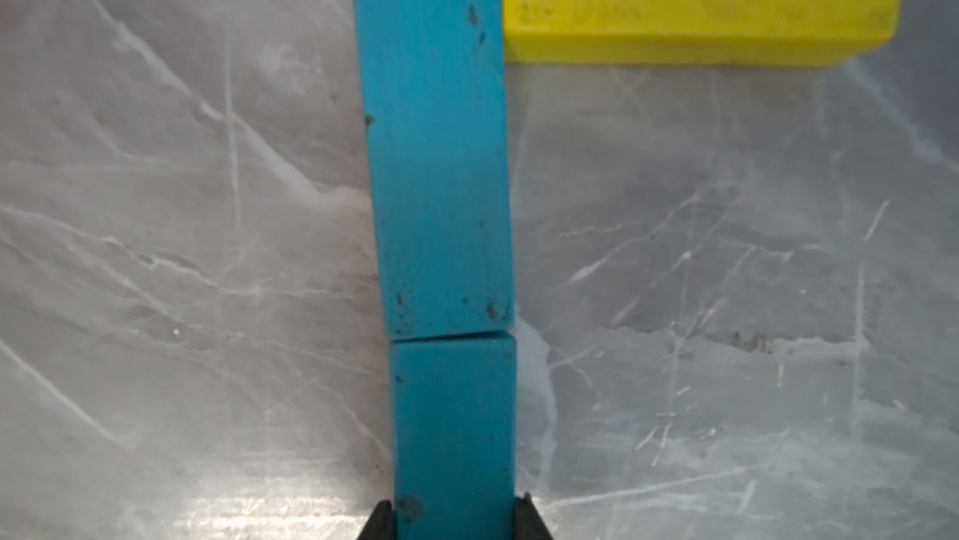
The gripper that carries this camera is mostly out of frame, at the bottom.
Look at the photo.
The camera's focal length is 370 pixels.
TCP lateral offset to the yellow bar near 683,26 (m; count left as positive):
-0.05
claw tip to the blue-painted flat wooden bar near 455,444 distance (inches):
1
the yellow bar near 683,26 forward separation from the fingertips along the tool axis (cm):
3
